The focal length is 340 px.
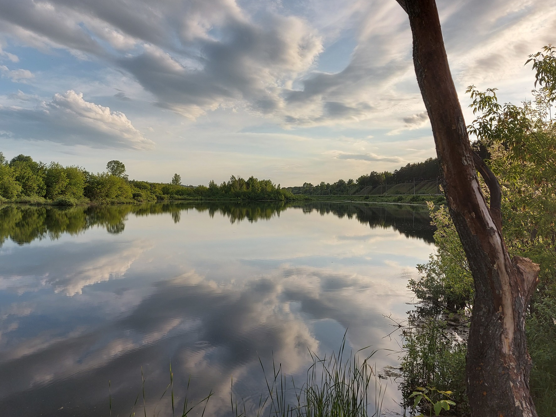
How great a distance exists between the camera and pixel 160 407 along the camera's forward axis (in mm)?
4914

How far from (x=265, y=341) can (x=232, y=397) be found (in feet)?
7.97

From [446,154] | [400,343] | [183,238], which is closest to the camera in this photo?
[446,154]

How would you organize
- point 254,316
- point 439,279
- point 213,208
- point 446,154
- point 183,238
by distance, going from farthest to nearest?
point 213,208 → point 183,238 → point 439,279 → point 254,316 → point 446,154

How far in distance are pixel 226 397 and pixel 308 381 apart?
137cm

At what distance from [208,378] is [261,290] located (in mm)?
5312

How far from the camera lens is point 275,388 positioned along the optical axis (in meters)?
5.35

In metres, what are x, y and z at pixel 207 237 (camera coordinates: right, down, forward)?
(-4.85, 1.96, 23.17)

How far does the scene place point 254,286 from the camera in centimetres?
1144

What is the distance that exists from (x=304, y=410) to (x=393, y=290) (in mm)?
7691

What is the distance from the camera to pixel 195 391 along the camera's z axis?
538 cm

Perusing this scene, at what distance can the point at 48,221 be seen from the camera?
100 feet

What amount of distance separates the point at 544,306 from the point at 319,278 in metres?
8.71

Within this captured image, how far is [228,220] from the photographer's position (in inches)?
1424

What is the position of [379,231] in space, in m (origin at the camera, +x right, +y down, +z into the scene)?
(8.47, 1.92, 28.18)

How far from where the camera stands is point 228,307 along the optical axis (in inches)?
370

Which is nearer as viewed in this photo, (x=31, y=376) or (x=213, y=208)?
(x=31, y=376)

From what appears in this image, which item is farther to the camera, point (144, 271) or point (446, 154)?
point (144, 271)

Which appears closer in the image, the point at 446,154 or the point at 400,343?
the point at 446,154

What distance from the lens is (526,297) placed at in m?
3.17

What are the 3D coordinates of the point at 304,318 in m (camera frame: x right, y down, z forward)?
(0.68, 2.80, 8.65)

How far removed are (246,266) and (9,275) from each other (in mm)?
8522

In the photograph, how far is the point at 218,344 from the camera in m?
7.07
